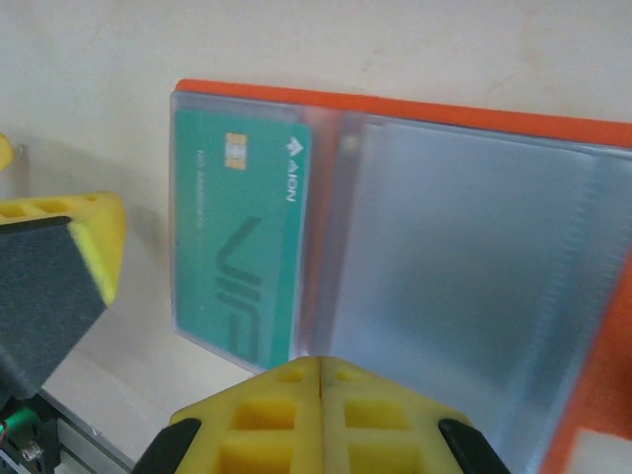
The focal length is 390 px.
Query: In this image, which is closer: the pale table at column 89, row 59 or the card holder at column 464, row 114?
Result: card holder
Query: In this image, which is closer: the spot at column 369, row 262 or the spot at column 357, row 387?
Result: spot at column 357, row 387
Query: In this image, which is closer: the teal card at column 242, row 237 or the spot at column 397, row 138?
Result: spot at column 397, row 138
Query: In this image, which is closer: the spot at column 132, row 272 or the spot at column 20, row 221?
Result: spot at column 20, row 221
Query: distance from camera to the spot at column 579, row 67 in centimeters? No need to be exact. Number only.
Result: 9
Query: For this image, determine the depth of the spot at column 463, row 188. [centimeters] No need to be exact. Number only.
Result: 10
